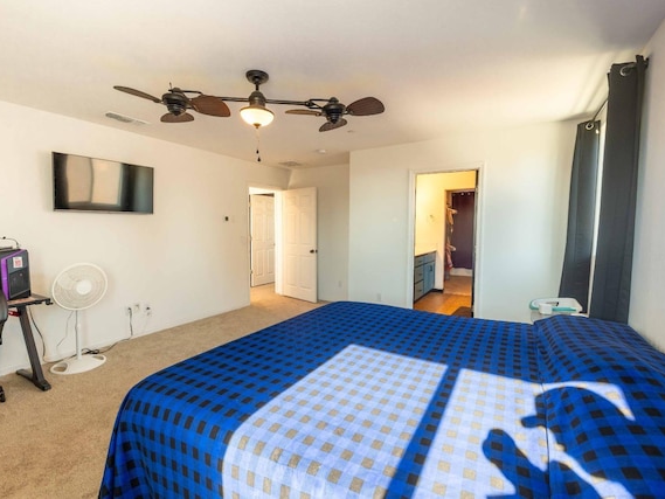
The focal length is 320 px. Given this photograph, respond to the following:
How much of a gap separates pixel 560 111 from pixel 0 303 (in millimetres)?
4681

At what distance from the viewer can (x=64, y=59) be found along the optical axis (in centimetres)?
202

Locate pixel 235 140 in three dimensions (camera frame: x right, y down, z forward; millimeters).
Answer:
(-1188, -1328, 3919)

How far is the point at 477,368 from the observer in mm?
1512

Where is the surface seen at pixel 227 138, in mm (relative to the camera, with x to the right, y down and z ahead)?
(-1252, -1318, 3806)

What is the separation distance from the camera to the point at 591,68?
222cm

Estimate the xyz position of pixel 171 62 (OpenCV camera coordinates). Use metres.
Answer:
(-1.04, -1.21, 2.06)

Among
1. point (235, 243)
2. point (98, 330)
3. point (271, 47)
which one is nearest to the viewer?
point (271, 47)

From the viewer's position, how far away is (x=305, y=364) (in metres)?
1.54

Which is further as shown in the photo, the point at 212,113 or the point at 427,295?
the point at 427,295

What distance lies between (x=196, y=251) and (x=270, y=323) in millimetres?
1425

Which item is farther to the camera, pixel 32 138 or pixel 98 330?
pixel 98 330

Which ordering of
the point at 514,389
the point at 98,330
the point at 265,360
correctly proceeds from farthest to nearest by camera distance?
the point at 98,330, the point at 265,360, the point at 514,389

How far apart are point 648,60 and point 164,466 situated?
3111 mm

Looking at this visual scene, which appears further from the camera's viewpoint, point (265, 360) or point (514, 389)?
point (265, 360)

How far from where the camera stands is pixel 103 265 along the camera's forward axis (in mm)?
3471

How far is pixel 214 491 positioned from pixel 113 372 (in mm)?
2489

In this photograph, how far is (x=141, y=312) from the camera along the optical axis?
12.6ft

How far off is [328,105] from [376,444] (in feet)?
6.68

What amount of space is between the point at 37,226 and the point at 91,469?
7.71ft

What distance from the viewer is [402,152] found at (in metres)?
4.15

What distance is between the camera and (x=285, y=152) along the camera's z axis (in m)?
4.54

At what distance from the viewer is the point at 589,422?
957mm
